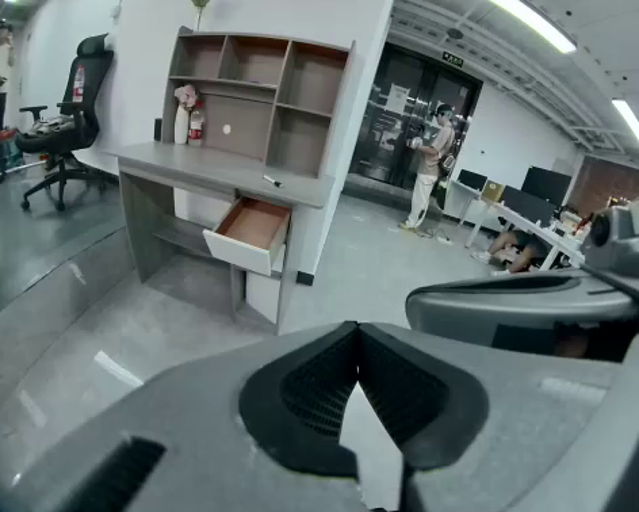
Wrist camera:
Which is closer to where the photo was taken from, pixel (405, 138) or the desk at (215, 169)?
The desk at (215, 169)
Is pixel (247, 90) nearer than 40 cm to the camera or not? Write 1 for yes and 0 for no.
0
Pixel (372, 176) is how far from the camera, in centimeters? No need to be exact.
358 cm
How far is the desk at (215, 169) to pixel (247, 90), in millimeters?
488 mm
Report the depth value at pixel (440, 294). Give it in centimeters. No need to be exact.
8 cm
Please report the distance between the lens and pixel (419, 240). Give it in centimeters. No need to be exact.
238 cm
